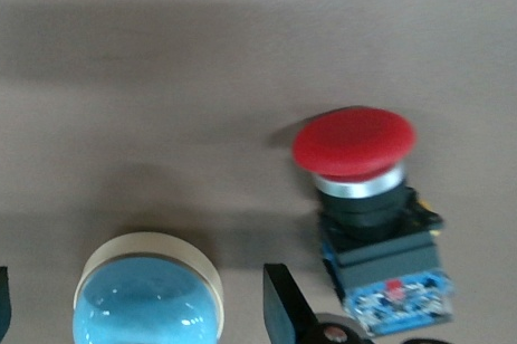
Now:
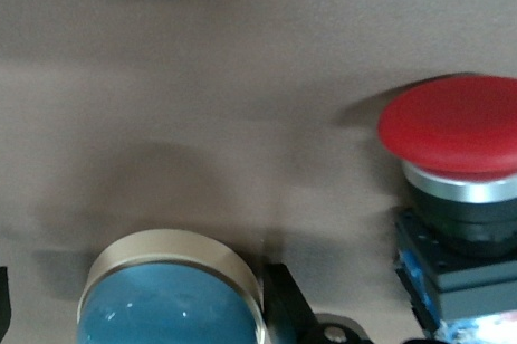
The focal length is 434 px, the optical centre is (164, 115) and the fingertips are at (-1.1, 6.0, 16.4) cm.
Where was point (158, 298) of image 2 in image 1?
[138, 284]
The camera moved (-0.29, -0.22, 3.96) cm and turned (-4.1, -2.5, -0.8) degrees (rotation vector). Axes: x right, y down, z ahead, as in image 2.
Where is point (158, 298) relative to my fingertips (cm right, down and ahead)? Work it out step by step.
In image 1: (138, 284)
Lens distortion: small
Without the rotation = (138, 284) rotated by (4.1, 2.5, 0.8) degrees = (155, 249)
Shift in y = 249 - 298 = -49 px
Pixels from centre = 249 - 115 = 134 px
Depth = (focal length * move down - pixels from centre * move ahead) / shift = (434 * (-0.22) - 134 * 3.96) / (-49) = (-95.48 - 530.64) / (-49) = -626.12 / (-49) = 12.8 cm
Right of the camera = (x - centre x) * depth / focal length = (158 - 164) * 12.8 / 434 = -0.2 cm
Down from the camera = (y - centre y) * depth / focal length = (298 - 115) * 12.8 / 434 = 5.4 cm
From the fingertips = (right, down, depth) - fingertips = (-0.2, 5.4, 12.8) - (-1.1, 6.0, 16.4) = (0.9, -0.6, -3.6) cm
Is that point where the fingertips would close? maybe
